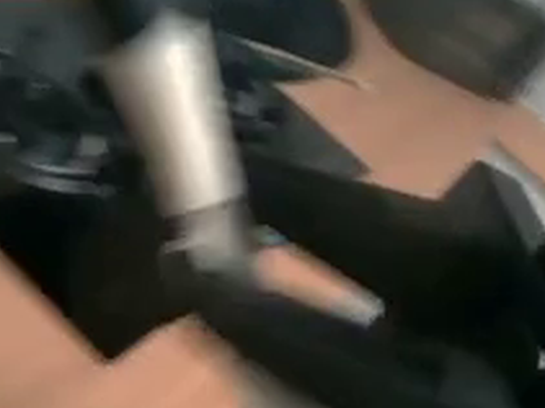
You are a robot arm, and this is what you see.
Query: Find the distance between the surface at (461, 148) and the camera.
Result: Estimated at 172 centimeters.
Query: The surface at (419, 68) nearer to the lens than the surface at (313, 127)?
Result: nope
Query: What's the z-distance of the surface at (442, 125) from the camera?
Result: The surface at (442, 125) sits about 177 centimeters away.
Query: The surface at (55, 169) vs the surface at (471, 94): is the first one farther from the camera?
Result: nope
